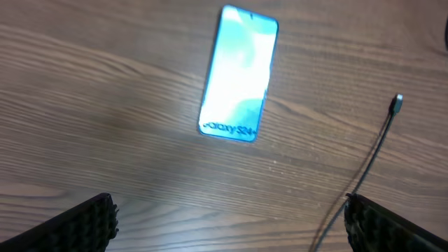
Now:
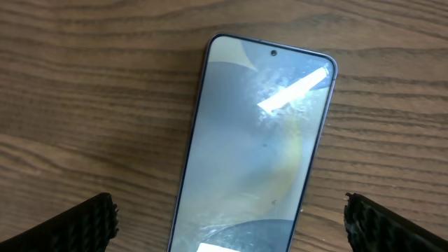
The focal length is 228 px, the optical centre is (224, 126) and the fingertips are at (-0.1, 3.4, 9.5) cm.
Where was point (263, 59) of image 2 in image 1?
[247, 19]
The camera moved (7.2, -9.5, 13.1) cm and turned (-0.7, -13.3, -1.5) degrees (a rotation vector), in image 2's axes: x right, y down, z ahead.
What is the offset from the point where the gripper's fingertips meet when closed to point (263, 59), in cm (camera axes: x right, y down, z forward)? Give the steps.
Same point in image 1: (247, 19)
Lens distortion: small
With the camera's turn undone = (247, 19) rotated by (0.7, 13.3, 1.5) degrees = (306, 11)
Disparity in y = 11 - 59 = -48 px
Pixels from centre = 11 - 126 = -115 px
Depth = (focal length · move down - pixels from centre · move ahead) / disparity = (228 · (-9.5) - (-115) · 13.1) / (-48) = (-2166 - (-1506.5)) / (-48) = -659.5 / (-48) = 13.7 cm
Right of the camera = (x - centre x) · depth / focal length = (263 - 224) · 13.7 / 228 = 2.3 cm
Down from the camera = (y - centre y) · depth / focal length = (59 - 126) · 13.7 / 228 = -4.0 cm
From the fingertips = (right, down, depth) - fingertips = (2.3, -4.0, 13.7) - (-0.1, 3.4, 9.5) = (2.4, -7.4, 4.2) cm
Would closing now pinch that exact spot? no
